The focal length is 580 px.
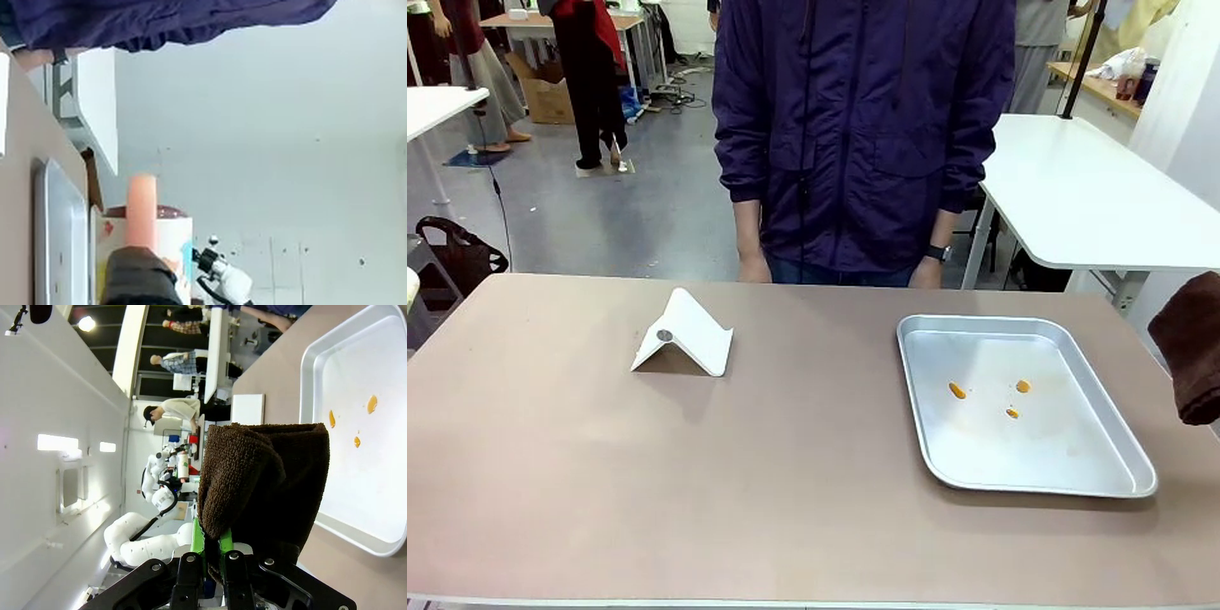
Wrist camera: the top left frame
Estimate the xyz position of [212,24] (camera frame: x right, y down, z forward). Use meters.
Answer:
(0.021, -0.234, 1.044)

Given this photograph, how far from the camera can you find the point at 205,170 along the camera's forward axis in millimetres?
4008

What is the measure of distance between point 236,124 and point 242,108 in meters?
0.165

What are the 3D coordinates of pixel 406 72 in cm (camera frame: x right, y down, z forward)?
(124.6, -51.1, 339.7)

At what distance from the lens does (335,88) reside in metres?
3.528

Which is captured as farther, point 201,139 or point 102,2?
point 201,139

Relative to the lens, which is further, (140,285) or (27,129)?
(27,129)

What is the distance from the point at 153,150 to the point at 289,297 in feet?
4.554

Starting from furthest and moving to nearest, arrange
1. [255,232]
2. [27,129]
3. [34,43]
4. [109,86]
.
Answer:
[255,232] → [109,86] → [34,43] → [27,129]

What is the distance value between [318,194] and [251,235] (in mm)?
555

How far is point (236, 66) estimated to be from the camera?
3.362 meters

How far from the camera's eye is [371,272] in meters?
3.802

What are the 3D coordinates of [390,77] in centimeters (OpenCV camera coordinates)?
(115.2, -48.0, 343.1)

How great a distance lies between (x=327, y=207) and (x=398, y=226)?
530 mm

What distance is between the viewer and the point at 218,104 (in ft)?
11.970

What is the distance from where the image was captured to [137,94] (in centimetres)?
357.4

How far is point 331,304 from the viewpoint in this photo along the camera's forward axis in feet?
12.197

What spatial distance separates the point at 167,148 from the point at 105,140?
2.278 m

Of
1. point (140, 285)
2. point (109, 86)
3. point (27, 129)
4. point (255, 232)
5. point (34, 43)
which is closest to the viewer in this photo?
point (140, 285)

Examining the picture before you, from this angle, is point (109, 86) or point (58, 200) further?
point (109, 86)

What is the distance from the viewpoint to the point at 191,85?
349.6cm

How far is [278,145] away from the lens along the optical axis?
13.403 ft

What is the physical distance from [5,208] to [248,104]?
2995mm
